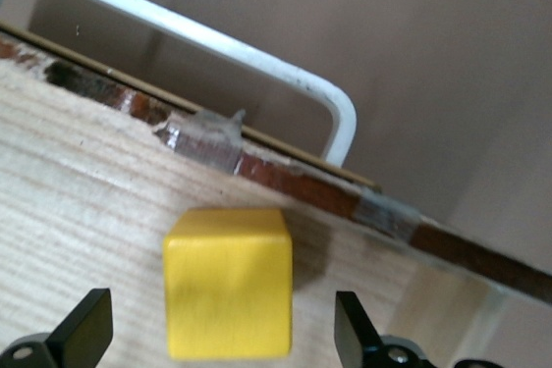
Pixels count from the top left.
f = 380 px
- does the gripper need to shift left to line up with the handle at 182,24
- yes
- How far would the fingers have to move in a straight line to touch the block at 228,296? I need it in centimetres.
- About 2.1 centimetres.
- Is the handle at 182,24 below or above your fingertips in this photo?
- Above.
